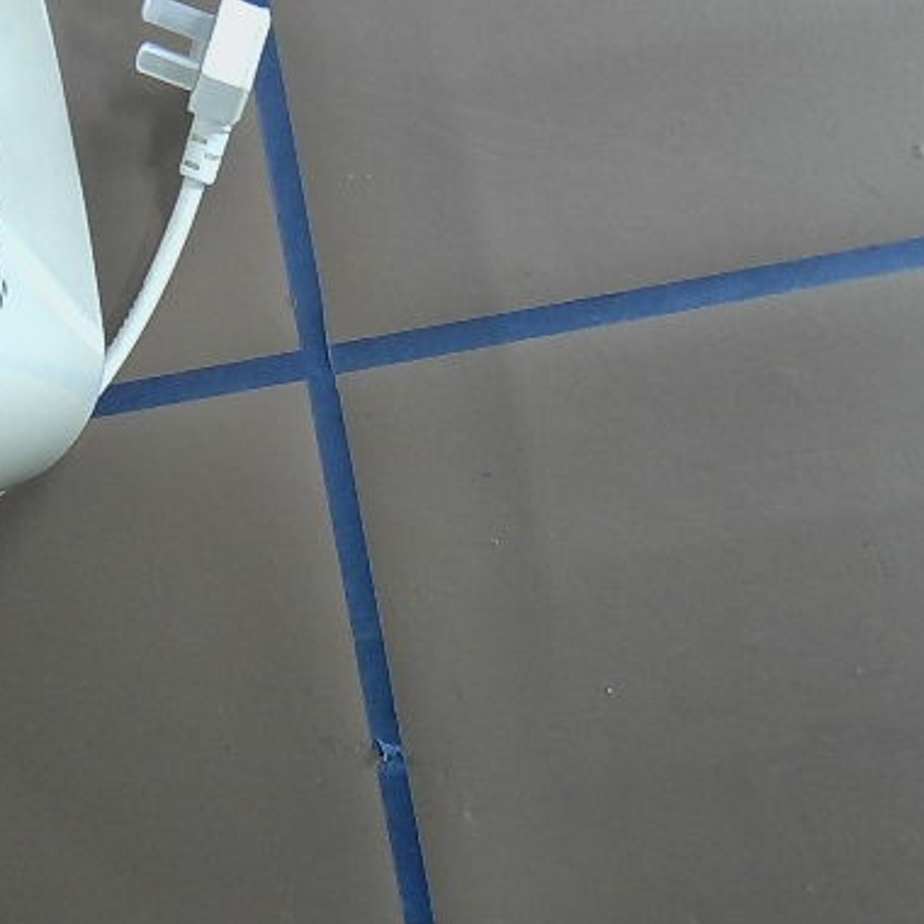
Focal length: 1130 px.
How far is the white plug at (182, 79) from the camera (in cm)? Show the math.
Real size ≈ 3.5 cm
Edge pixels: (137, 66), (247, 99)
Size in pixels = √((247 − 137)² + (99 − 66)²) = 115 px
Depth = focal length × real size / size in pixels = 1130 × 3.5 / 115 = 34.4 cm
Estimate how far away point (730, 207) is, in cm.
36.8
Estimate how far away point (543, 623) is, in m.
0.38
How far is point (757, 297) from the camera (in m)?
0.37
